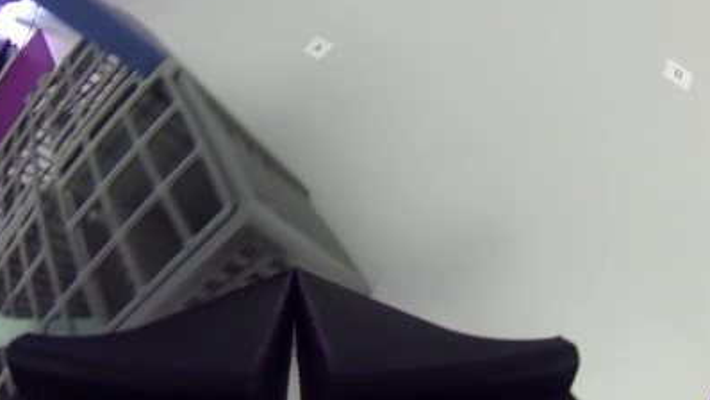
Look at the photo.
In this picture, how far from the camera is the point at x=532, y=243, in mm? 174 millimetres
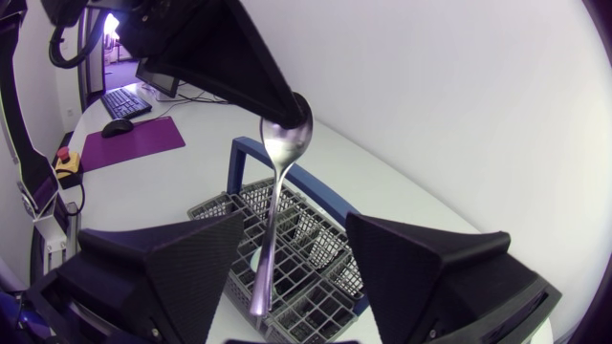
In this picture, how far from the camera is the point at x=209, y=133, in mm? 658 millimetres
